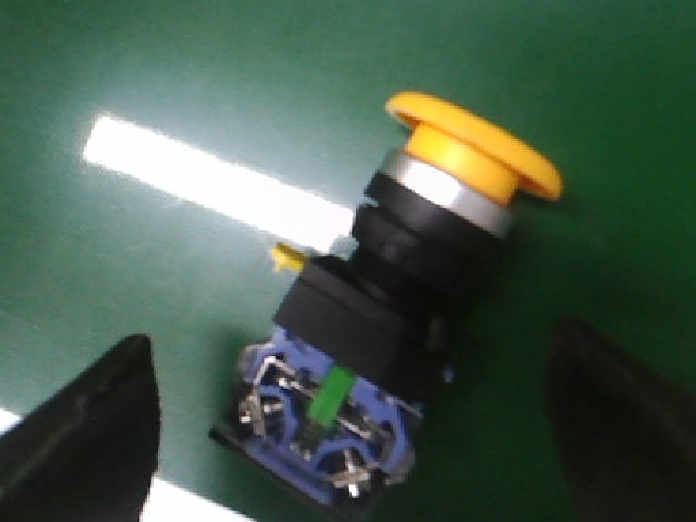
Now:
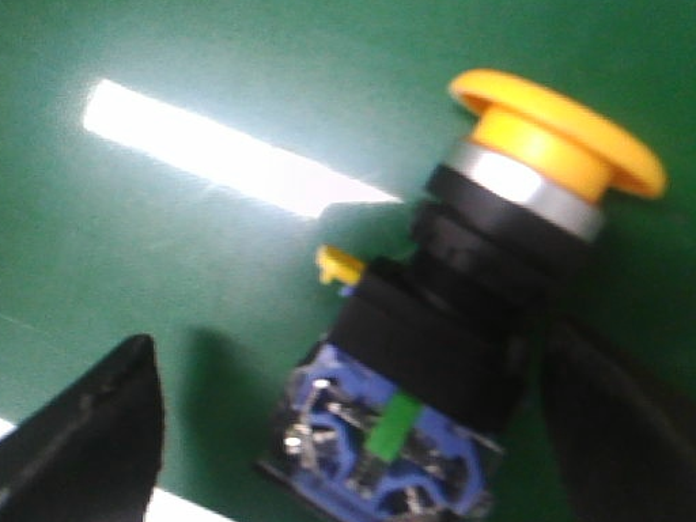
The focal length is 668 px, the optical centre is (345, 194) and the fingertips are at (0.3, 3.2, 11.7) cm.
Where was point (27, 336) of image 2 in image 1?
[18, 328]
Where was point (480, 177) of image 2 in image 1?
[410, 183]
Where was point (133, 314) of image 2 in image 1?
[113, 308]
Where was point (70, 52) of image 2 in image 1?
[64, 79]
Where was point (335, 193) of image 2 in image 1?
[291, 201]
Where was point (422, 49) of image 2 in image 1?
[369, 76]
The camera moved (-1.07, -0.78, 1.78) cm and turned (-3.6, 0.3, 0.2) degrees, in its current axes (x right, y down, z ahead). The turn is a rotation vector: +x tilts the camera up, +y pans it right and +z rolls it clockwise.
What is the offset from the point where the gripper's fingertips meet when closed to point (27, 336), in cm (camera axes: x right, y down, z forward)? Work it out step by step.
Match in image 1: (18, 328)
Lens distortion: small
Corrected for the turn = (18, 328) rotated by (3.6, -0.3, -0.2) degrees = (18, 286)
Shift in y = 286 − 336 = -50 px
Pixels from centre = 286 − 194 = 92 px
Depth = (focal length × move down − pixels from centre × move ahead) ÷ shift = (668 × (-0.78) − 92 × 1.78) ÷ (-50) = (-521.04 − 163.76) ÷ (-50) = -684.8 ÷ (-50) = 13.7 cm
Right of the camera = (x − centre x) × depth ÷ focal length = (27 − 345) × 13.7 ÷ 668 = -6.5 cm
Down from the camera = (y − centre y) × depth ÷ focal length = (336 − 194) × 13.7 ÷ 668 = 2.9 cm
From the fingertips = (right, down, depth) − fingertips = (-6.5, 2.9, 13.7) − (0.3, 3.2, 11.7) = (-6.8, -0.3, 2.0) cm
Would closing now pinch that exact spot? no
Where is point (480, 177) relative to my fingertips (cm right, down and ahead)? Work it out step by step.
Match in image 1: (410, 183)
Lens distortion: small
Corrected for the turn = (410, 183) rotated by (3.6, -0.3, -0.2) degrees = (407, 141)
Shift in x = 407 − 480 = -73 px
Pixels from centre = 407 − 345 = 62 px
Depth = (focal length × move right − pixels from centre × move ahead) ÷ shift = (668 × (-1.07) − 62 × 1.78) ÷ (-73) = (-714.76 − 110.36) ÷ (-73) = -825.12 ÷ (-73) = 11.3 cm
Right of the camera = (x − centre x) × depth ÷ focal length = (480 − 345) × 11.3 ÷ 668 = 2.3 cm
Down from the camera = (y − centre y) × depth ÷ focal length = (177 − 194) × 11.3 ÷ 668 = -0.3 cm
From the fingertips = (right, down, depth) − fingertips = (2.3, -0.3, 11.3) − (0.3, 3.2, 11.7) = (2.0, -3.5, -0.4) cm
Would closing now pinch that exact spot? no
